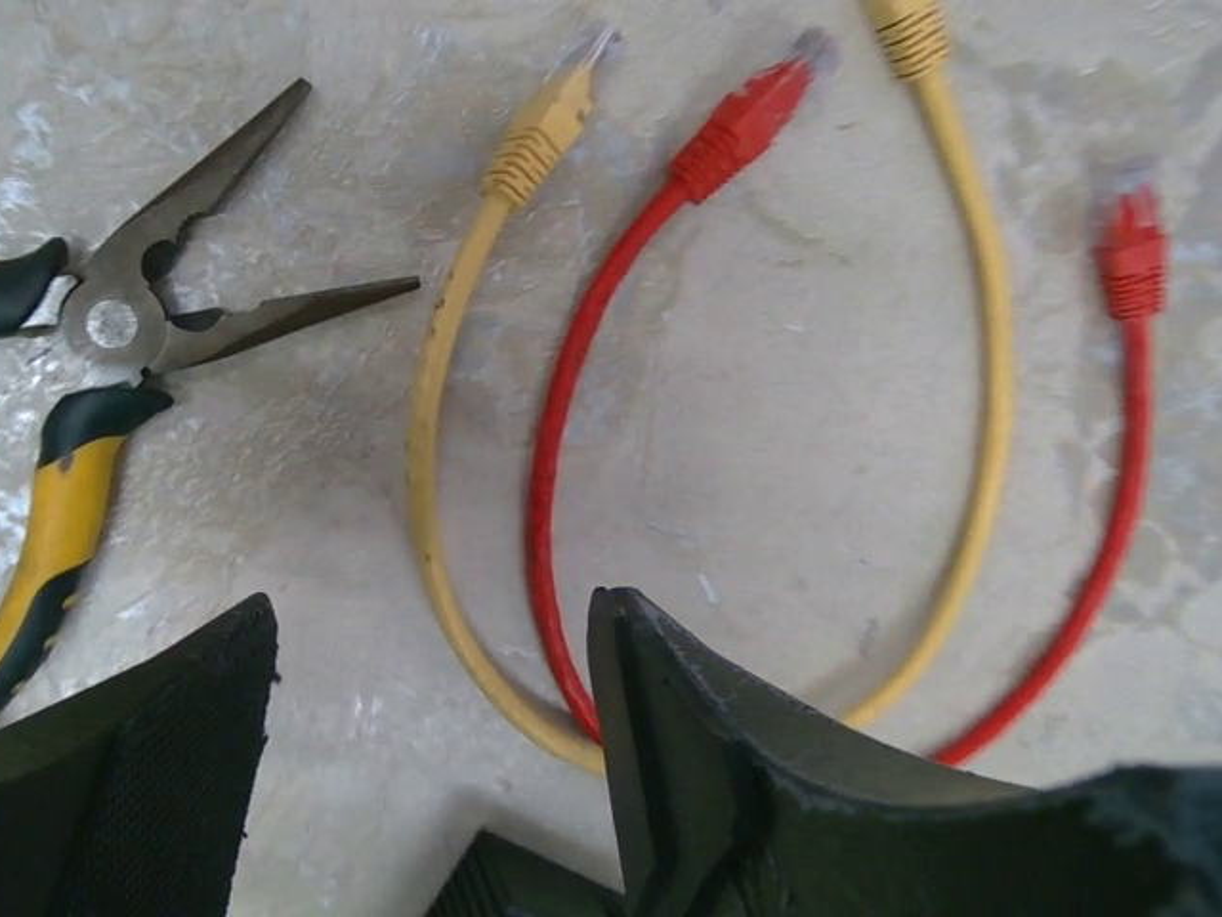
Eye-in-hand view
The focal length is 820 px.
The estimated length of the red plug near x=1133, y=249 is 4.2 cm.
The camera sees the red plug near x=1133, y=249 at a depth of 21.1 cm.
